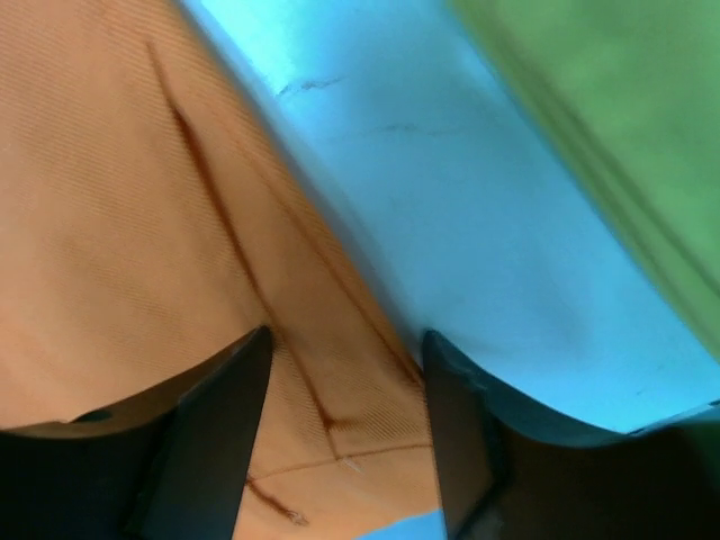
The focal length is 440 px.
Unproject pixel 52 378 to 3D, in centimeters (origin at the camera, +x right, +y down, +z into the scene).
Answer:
(-11.6, 3.8, 16.4)

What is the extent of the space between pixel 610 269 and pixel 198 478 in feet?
0.388

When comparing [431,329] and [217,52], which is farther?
[431,329]

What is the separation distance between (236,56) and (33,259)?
9.5cm

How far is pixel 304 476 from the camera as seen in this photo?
0.186 meters

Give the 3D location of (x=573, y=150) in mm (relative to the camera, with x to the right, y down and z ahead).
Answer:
(52, -31, 107)

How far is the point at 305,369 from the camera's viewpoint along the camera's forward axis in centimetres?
15.5

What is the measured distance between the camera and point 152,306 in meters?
0.148

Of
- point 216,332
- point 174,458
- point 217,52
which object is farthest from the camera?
point 216,332

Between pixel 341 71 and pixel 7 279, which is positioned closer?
pixel 341 71

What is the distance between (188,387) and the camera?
3.36 inches

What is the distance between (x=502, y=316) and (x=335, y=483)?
104 mm

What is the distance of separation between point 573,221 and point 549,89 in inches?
1.44

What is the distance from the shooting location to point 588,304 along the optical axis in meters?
0.134

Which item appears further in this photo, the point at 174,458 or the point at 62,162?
the point at 62,162

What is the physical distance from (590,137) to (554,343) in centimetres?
6.9

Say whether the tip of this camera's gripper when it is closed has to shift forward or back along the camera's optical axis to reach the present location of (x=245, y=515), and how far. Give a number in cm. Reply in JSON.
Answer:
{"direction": "forward", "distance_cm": 5.6}

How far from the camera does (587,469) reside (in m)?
0.044

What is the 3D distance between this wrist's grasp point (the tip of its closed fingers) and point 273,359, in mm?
27

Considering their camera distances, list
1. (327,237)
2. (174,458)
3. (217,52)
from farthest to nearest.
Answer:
1. (327,237)
2. (217,52)
3. (174,458)

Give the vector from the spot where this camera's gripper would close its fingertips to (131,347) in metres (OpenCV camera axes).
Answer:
(-0.075, 0.008, 0.007)

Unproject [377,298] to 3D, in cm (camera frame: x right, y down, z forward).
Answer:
(0.5, 0.7, 13.9)

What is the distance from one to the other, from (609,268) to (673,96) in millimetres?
48

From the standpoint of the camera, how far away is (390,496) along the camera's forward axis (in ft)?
0.619

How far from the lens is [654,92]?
97 millimetres

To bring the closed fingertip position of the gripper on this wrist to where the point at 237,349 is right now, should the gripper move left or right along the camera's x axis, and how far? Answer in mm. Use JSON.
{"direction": "left", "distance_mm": 25}

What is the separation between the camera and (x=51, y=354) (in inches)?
6.25
